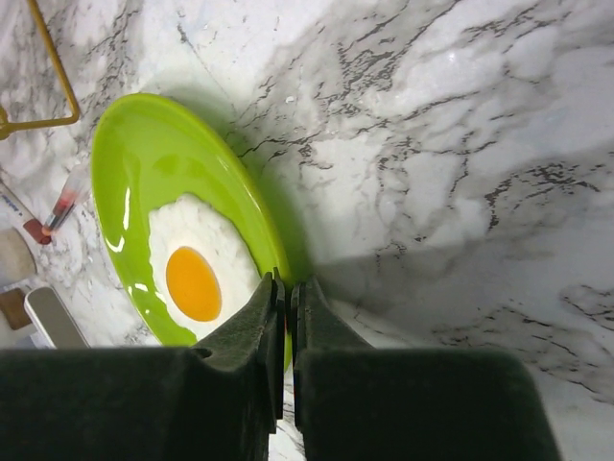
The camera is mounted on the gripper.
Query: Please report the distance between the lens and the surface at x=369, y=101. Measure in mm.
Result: The surface at x=369, y=101 sits about 111 mm away.
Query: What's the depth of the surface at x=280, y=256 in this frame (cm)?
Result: I'd estimate 13.2 cm.
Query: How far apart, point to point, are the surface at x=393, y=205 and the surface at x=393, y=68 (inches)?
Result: About 1.6 in, straight-line.
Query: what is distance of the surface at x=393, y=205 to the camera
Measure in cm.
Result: 11.9 cm, roughly.
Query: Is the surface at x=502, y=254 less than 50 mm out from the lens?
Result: No.
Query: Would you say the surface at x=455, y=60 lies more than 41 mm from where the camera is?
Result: Yes.
